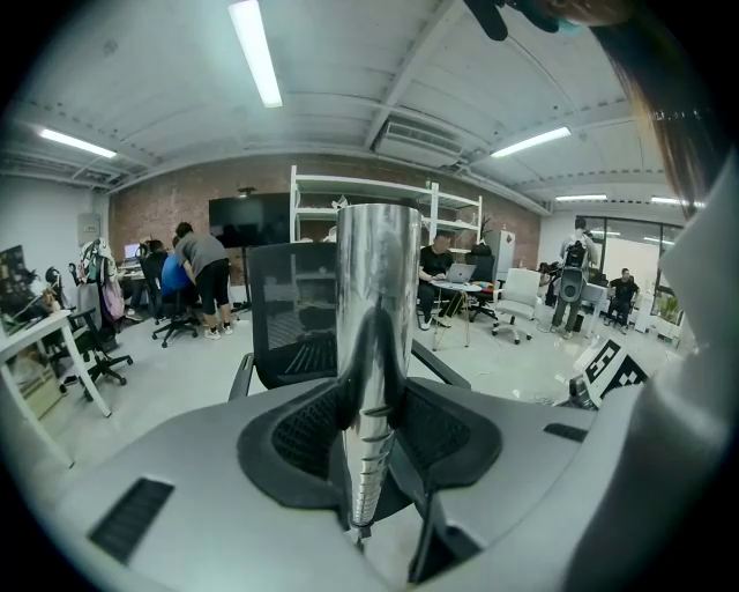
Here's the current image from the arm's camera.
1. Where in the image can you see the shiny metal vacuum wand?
<375, 337>
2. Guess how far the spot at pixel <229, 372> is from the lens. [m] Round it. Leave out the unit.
1.2
